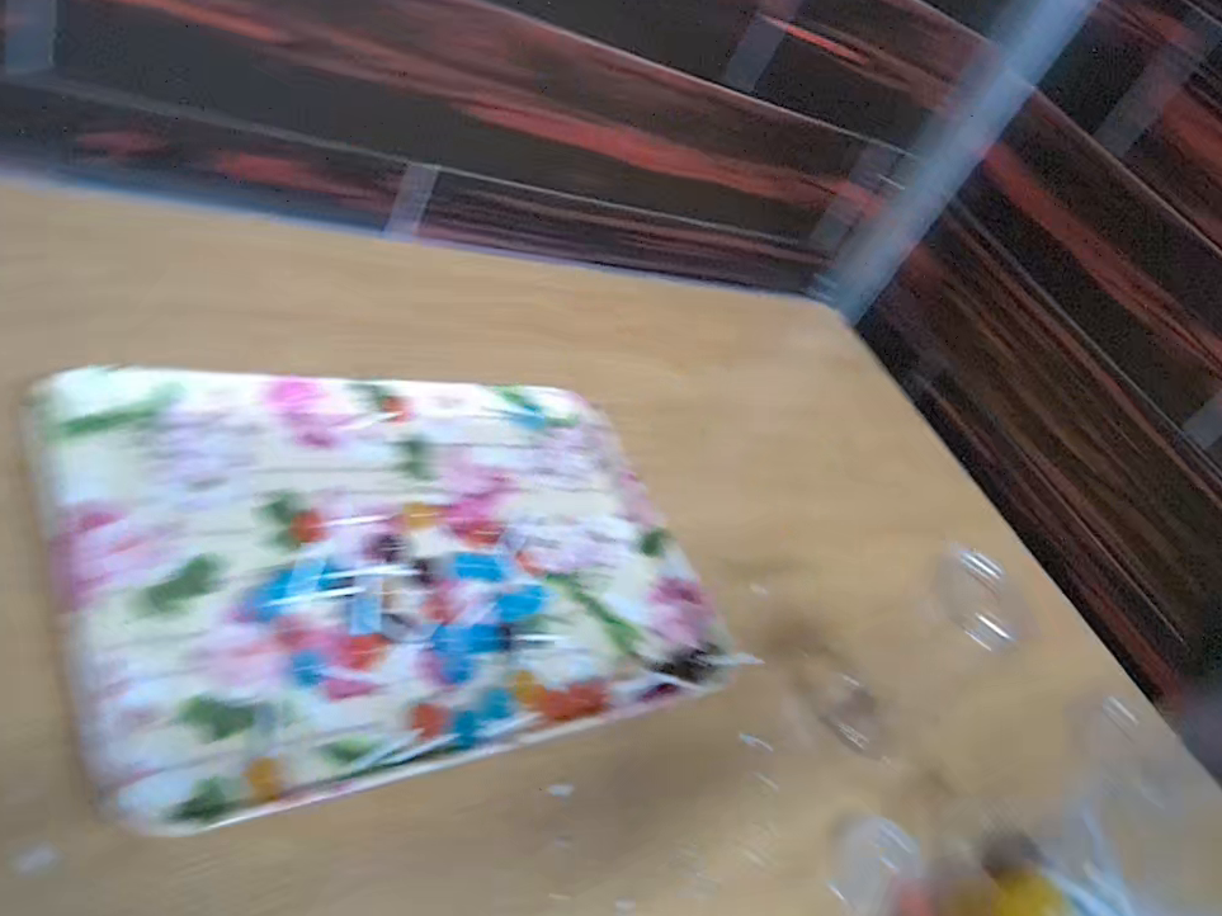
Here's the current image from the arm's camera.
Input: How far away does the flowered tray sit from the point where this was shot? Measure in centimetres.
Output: 39.2 cm
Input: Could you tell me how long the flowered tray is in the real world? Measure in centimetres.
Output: 30.0 cm
